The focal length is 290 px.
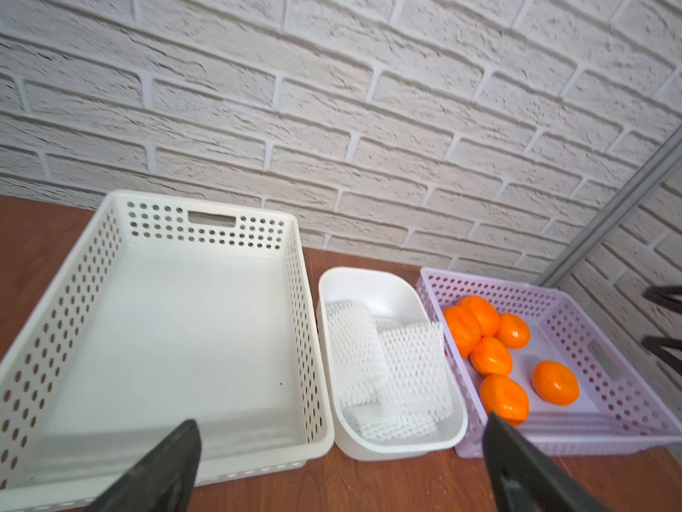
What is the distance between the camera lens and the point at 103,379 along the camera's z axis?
30.3 cm

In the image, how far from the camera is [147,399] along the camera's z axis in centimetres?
30.0

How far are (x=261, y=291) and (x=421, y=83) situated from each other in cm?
38.7

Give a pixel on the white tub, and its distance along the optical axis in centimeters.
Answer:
(366, 274), 46.3 centimeters

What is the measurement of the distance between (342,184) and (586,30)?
41.0 cm

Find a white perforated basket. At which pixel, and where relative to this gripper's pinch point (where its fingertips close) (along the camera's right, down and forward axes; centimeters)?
[206,216], offset (-21.5, -11.1, 36.8)

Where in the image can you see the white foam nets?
(387, 368)

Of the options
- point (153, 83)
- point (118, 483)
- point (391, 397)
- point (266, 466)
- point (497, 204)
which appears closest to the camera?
point (118, 483)

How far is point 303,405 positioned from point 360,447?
78mm

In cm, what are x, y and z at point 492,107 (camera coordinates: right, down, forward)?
(24.7, -22.5, 47.1)

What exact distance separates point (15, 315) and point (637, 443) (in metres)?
0.789

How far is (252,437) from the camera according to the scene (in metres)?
0.302

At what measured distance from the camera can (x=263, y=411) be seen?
323mm

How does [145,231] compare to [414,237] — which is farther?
[414,237]

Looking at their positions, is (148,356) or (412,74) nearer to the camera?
(148,356)

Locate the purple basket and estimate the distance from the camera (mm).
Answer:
(624, 385), 443 mm

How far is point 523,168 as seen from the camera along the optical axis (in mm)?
541

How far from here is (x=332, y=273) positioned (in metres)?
0.435

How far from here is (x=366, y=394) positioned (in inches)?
12.90

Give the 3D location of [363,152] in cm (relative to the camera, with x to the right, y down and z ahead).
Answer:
(3.9, -16.5, 49.7)

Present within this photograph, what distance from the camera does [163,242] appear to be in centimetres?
45.2
